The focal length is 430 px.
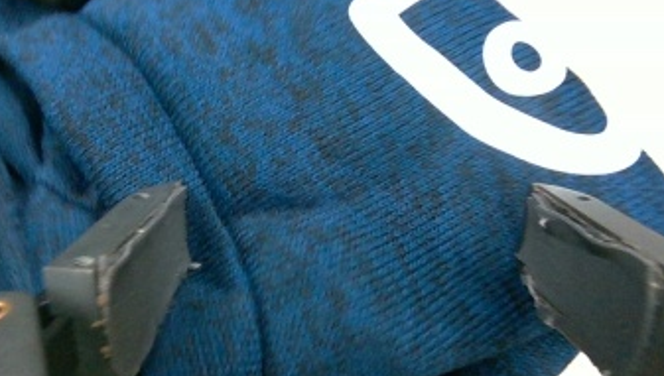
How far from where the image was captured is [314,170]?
0.317ft

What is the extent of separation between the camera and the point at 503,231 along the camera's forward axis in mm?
95

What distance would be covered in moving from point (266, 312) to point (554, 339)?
6.3 cm

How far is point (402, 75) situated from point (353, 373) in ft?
0.245

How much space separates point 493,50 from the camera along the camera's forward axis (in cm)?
12.7

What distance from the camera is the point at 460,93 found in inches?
4.56

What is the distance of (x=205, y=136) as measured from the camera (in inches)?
3.77

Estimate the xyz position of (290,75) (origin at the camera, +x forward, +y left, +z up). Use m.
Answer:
(0.107, 0.010, 0.028)

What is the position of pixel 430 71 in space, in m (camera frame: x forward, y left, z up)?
(0.124, -0.028, 0.034)

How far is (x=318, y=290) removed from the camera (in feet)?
0.288

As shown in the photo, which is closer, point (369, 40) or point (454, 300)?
point (454, 300)

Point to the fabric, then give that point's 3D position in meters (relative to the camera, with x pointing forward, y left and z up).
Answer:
(322,199), at (0.095, 0.002, -0.003)

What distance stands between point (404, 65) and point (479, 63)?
22 millimetres

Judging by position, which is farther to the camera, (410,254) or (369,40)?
(369,40)

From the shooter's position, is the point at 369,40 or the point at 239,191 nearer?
the point at 239,191

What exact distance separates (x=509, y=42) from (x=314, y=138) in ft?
0.240

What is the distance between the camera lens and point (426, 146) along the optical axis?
0.335 ft

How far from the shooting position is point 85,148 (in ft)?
0.296
